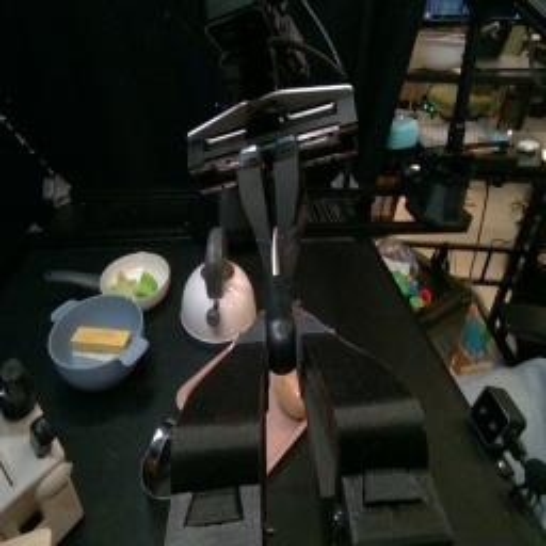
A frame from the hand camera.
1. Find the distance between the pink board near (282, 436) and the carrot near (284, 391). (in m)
Somewhere around 0.040 m.
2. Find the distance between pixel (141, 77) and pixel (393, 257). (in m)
Somewhere around 0.797 m.
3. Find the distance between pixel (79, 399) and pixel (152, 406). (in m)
Somewhere around 0.097 m.
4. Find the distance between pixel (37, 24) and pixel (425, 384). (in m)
Somewhere around 0.876 m.
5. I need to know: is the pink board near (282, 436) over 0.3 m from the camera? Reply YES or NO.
YES
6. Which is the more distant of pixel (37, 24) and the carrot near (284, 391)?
Pixel (37, 24) lies farther out.
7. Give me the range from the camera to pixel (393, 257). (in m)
That's 1.057 m.
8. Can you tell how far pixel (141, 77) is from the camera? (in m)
Pixel (141, 77) sits about 0.728 m away.
